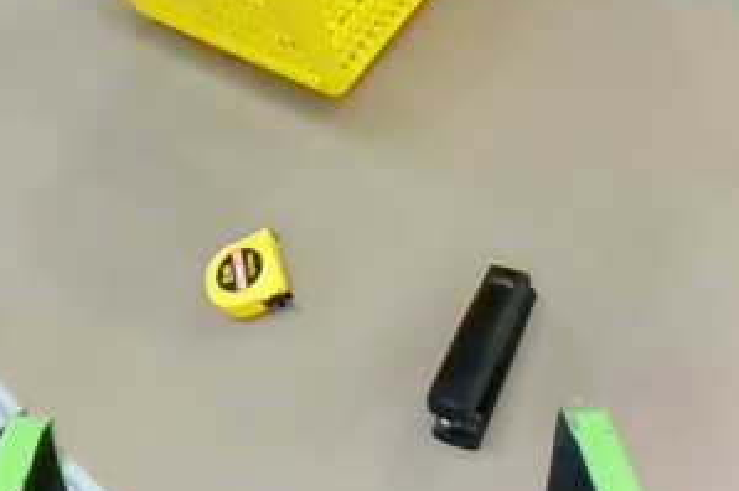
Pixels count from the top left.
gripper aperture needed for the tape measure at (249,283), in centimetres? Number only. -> 5.7
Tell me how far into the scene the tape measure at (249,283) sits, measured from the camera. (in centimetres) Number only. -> 65.9
